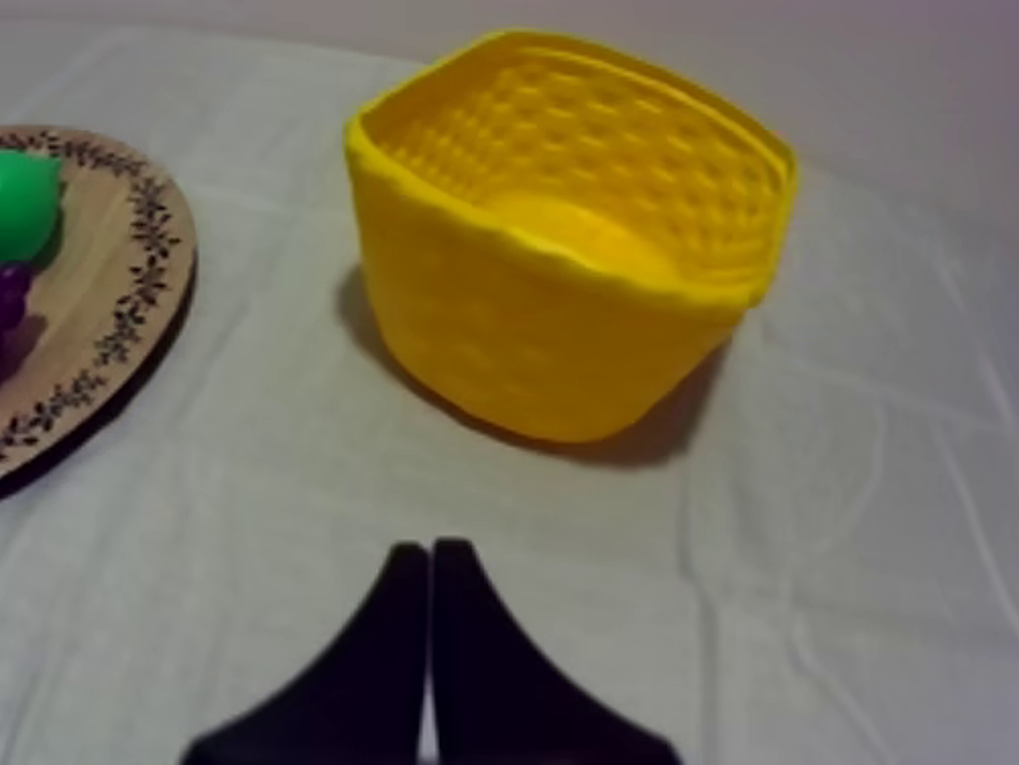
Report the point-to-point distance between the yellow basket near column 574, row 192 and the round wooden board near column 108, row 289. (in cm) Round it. That's roughly 28cm.
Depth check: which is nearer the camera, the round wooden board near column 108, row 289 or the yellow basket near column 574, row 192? Pretty sure it's the round wooden board.
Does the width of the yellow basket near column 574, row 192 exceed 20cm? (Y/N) N
